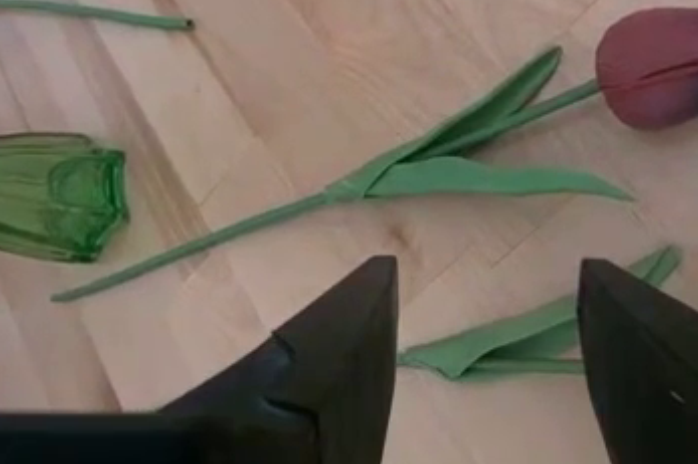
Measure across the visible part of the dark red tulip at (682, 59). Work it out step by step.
Actual span ≈ 3.0 cm
Edge pixels: (682, 9), (682, 121)
Span in pixels = 121 − 9 = 112 px
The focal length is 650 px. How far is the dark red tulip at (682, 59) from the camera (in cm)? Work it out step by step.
Distance = focal length × actual span / span in pixels = 650 × 3.0 / 112 = 17.4 cm
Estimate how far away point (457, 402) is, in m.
0.23
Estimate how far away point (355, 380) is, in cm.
7.0
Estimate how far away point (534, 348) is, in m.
0.21
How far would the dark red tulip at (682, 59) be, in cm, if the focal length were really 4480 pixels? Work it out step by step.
Distance = focal length × actual span / span in pixels = 4480 × 3.0 / 112 = 120.0 cm
